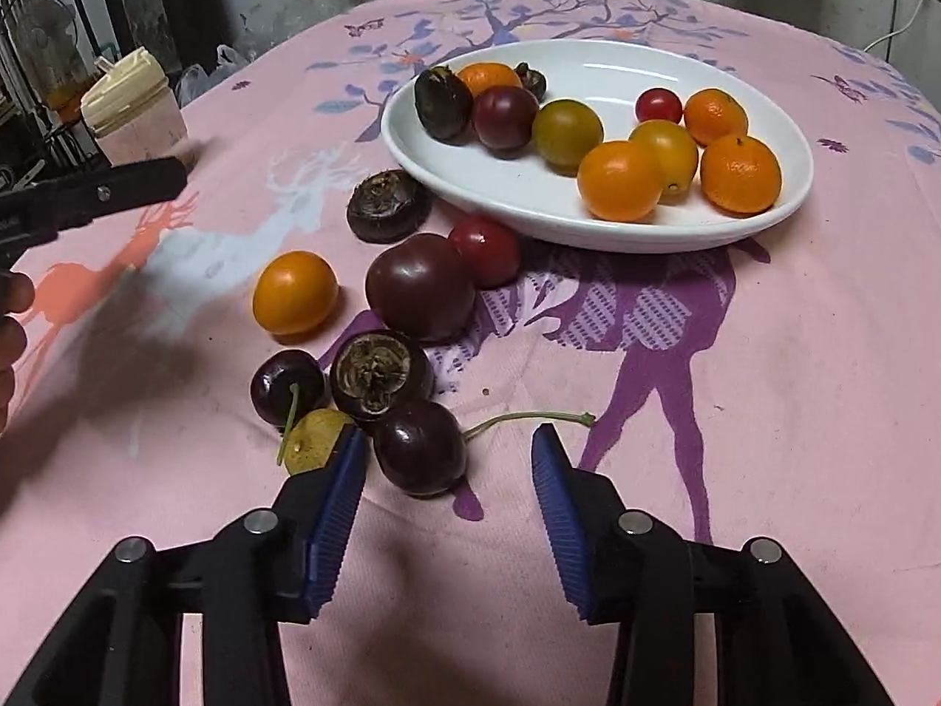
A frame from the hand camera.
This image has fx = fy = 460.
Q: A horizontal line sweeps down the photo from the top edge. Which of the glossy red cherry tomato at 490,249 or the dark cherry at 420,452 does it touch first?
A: the glossy red cherry tomato
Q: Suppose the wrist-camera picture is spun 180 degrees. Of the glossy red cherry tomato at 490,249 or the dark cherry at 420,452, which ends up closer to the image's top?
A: the dark cherry
